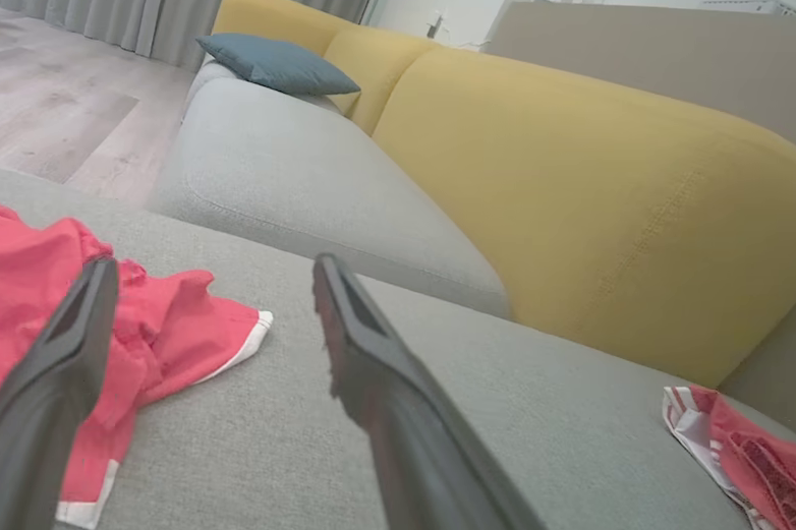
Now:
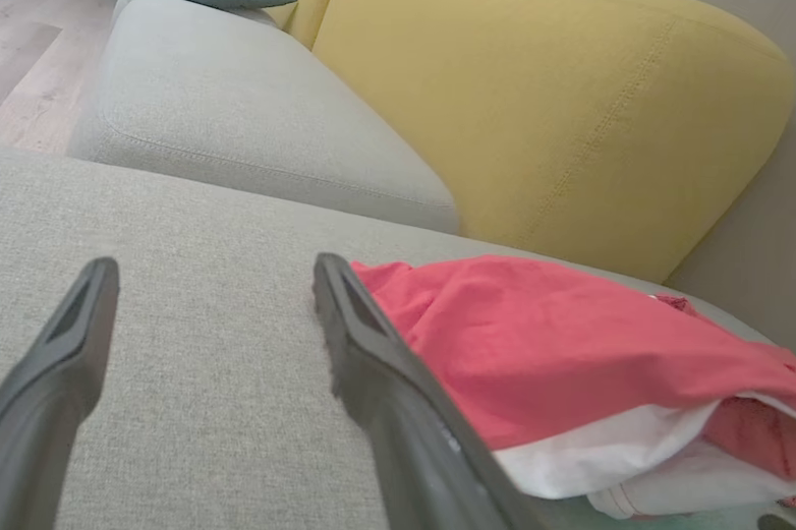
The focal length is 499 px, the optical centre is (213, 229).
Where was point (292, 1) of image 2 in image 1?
[355, 91]
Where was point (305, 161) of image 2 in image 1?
[364, 238]
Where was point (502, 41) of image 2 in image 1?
[555, 144]
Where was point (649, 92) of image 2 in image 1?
[695, 201]
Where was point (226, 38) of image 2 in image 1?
[294, 121]
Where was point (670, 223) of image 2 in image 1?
[721, 329]
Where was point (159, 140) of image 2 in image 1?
[234, 208]
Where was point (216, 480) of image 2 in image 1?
[291, 476]
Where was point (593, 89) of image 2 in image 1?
[641, 194]
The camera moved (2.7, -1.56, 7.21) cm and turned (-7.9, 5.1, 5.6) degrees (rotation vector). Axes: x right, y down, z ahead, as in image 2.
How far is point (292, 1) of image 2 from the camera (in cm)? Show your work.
Match in image 1: (355, 91)
Lens distortion: small
Without the rotation = (355, 91) rotated by (7.9, -5.1, -5.6) degrees = (296, 6)
Disparity in y = 6 - 1 = 5 px, too small to triangulate
Estimated depth ~ 174.0 cm
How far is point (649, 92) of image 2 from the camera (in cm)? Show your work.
Match in image 1: (695, 201)
Lens distortion: too large to triangulate
Estimated depth ~ 57.2 cm
